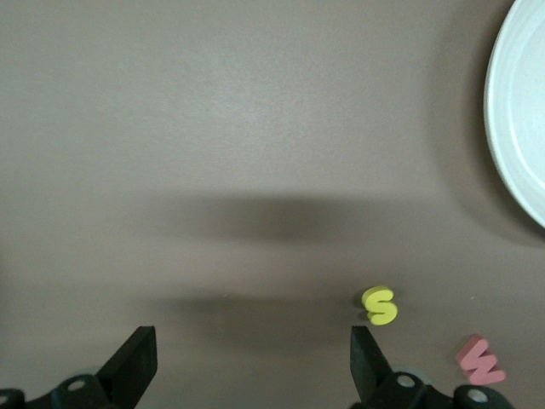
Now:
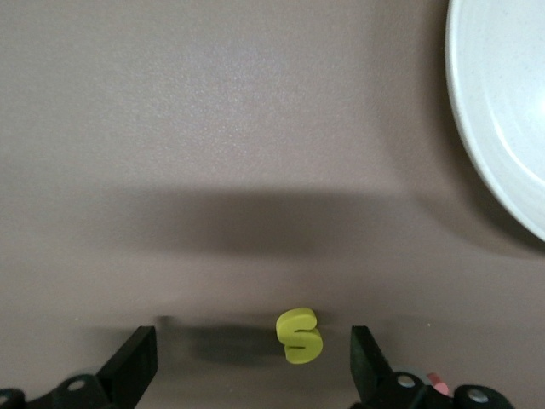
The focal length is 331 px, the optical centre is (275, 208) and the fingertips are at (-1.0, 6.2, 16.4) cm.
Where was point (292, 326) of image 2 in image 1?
[376, 297]
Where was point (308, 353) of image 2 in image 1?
[386, 317]
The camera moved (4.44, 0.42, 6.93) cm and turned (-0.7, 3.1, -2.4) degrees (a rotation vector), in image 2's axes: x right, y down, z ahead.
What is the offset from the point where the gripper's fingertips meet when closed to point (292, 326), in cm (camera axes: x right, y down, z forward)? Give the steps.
Same point in image 1: (376, 297)
Lens distortion: small
With the camera's turn undone = (376, 297) rotated by (0.7, -3.1, 2.4) degrees = (353, 295)
Disparity in x = 353 - 292 = 61 px
Pixels from centre = 353 - 275 = 78 px
Depth = (focal length * move right - pixels from centre * move ahead) / disparity = (331 * 4.44 - 78 * 6.93) / 61 = (1469.64 - 540.54) / 61 = 929.1 / 61 = 15.2 cm
Right of the camera = (x - centre x) * depth / focal length = (292 - 275) * 15.2 / 331 = 0.8 cm
Down from the camera = (y - centre y) * depth / focal length = (326 - 208) * 15.2 / 331 = 5.4 cm
From the fingertips = (right, down, depth) - fingertips = (0.8, 5.4, 15.2) - (-1.0, 6.2, 16.4) = (1.8, -0.8, -1.2) cm
If I closed now, would that point be between the fingertips? yes
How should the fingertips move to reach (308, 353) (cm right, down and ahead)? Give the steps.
Same point in image 1: (386, 317)
Lens distortion: small
With the camera's turn undone = (386, 317) rotated by (0.7, -3.1, 2.4) degrees = (362, 315)
Disparity in x = 362 - 308 = 54 px
Pixels from centre = 362 - 275 = 87 px
Depth = (focal length * move right - pixels from centre * move ahead) / disparity = (331 * 4.44 - 87 * 6.93) / 54 = (1469.64 - 602.91) / 54 = 866.73 / 54 = 16.1 cm
Right of the camera = (x - centre x) * depth / focal length = (308 - 275) * 16.1 / 331 = 1.6 cm
Down from the camera = (y - centre y) * depth / focal length = (353 - 208) * 16.1 / 331 = 7.1 cm
From the fingertips = (right, down, depth) - fingertips = (1.6, 7.1, 16.1) - (-1.0, 6.2, 16.4) = (2.6, 0.9, -0.3) cm
If I closed now, would that point be between the fingertips? maybe
